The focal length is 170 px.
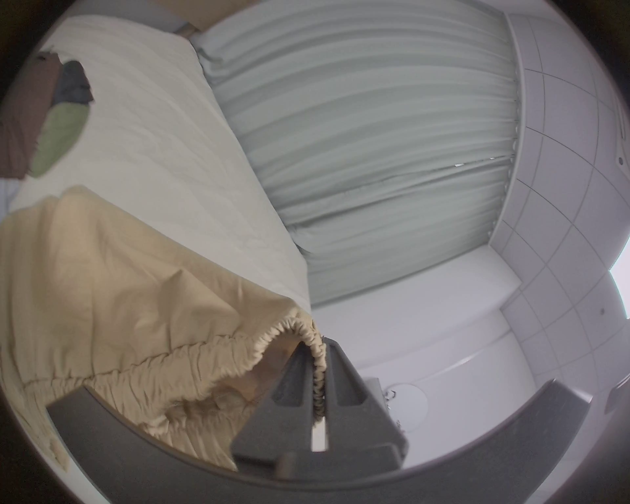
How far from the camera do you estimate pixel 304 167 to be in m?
1.088

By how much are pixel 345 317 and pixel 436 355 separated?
1469mm

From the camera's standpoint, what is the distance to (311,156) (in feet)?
3.398

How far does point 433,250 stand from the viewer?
1.761 metres

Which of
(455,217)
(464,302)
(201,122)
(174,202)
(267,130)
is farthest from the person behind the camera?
(464,302)

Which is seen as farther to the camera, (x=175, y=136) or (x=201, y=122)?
(x=201, y=122)

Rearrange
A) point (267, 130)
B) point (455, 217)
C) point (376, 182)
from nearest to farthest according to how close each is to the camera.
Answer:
point (267, 130) < point (376, 182) < point (455, 217)

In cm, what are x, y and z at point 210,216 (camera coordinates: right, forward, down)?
(-33.3, 48.9, -11.4)

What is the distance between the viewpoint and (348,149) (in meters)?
1.020

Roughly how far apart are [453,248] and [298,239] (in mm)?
1931

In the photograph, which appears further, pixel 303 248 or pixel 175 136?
pixel 303 248

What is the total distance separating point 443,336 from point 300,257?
83.46 inches

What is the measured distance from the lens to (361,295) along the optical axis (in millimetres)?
2106

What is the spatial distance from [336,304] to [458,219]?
176.7 cm

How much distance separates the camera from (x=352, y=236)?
4.919 feet

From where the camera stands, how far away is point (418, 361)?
72.94 inches

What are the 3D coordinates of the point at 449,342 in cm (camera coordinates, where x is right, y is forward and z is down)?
(191.7, 184.3, 128.6)

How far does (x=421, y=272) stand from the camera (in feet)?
6.617

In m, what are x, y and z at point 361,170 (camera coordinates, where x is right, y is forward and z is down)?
(0.340, 1.132, -0.594)

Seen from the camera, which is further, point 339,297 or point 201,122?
point 339,297

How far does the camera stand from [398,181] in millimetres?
1161

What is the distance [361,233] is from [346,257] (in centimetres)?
30.9

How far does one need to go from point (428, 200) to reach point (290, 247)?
127.4 centimetres
